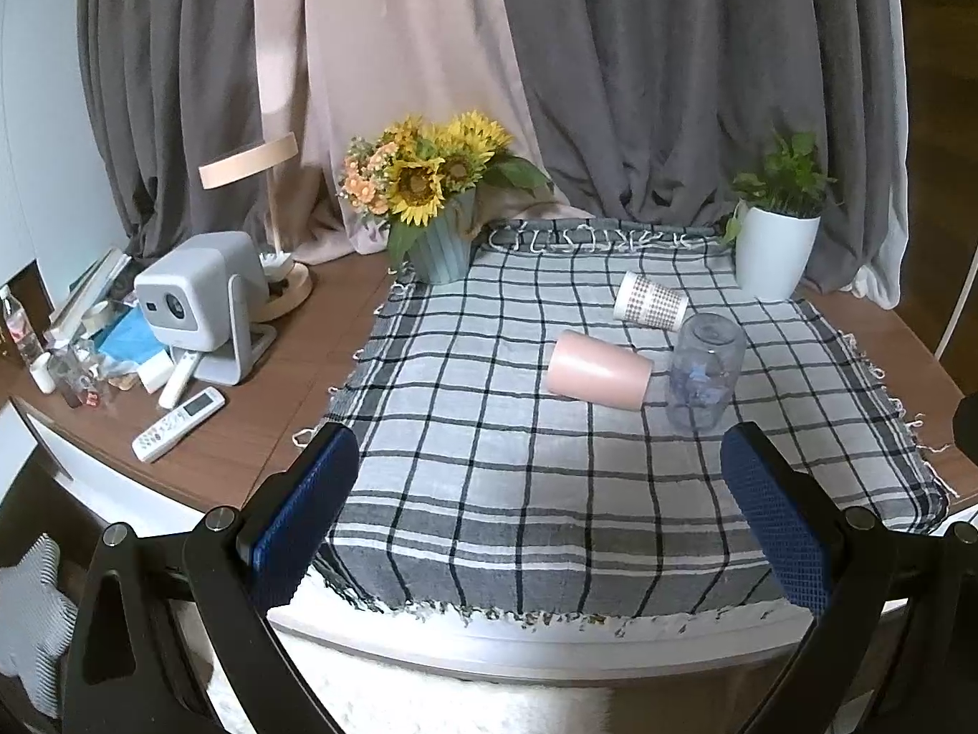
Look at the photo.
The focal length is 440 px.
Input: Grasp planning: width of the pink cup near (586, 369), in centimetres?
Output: I'd put it at 6.7 cm.
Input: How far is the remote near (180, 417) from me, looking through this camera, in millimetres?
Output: I'd estimate 426 mm.
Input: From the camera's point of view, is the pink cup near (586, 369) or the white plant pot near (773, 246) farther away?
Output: I'd go with the white plant pot.
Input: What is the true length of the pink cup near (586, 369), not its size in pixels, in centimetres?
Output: Approximately 10.6 cm.
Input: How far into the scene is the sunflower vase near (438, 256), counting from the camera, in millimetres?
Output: About 702 mm from the camera.
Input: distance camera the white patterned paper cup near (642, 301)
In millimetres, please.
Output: The depth is 580 mm.
